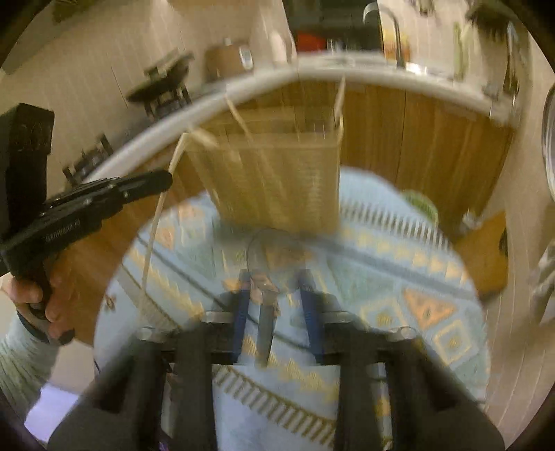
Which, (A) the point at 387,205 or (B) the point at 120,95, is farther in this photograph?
(B) the point at 120,95

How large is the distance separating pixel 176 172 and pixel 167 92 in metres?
0.400

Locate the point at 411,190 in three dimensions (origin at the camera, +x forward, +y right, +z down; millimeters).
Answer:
(927, 685, -184)

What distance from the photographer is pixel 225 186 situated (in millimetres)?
268

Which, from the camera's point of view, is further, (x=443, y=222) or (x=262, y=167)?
(x=443, y=222)

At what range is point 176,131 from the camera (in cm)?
53.9

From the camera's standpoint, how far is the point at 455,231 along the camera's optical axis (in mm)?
779

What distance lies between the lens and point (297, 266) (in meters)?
0.266

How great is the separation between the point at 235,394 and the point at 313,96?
1112 millimetres

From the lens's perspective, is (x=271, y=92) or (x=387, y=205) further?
(x=271, y=92)

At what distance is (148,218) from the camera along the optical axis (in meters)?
0.585

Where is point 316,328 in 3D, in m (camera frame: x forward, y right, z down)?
(0.078, 0.016, 0.041)

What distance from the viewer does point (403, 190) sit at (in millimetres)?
960

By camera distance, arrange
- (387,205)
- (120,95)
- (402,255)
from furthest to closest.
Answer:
1. (120,95)
2. (387,205)
3. (402,255)

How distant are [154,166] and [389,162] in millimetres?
991

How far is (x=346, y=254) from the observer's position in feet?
0.865

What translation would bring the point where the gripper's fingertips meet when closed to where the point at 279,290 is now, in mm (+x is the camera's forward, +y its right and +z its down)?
(114, 2, 39)

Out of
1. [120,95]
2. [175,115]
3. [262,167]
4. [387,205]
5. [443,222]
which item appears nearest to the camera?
[262,167]

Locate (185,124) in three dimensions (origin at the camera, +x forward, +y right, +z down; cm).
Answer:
(55.4, -27.9, -31.0)

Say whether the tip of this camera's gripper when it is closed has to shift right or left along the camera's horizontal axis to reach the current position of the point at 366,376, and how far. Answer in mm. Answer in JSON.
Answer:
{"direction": "right", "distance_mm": 26}

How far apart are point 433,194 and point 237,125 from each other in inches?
39.98

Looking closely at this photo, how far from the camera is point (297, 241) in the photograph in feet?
0.947

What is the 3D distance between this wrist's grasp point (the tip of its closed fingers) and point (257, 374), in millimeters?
136

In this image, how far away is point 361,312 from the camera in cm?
21.2

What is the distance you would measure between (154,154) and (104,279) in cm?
42.6

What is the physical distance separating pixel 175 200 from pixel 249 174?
51.4 centimetres

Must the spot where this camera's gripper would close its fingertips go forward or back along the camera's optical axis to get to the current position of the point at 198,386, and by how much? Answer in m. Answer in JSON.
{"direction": "back", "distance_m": 0.082}
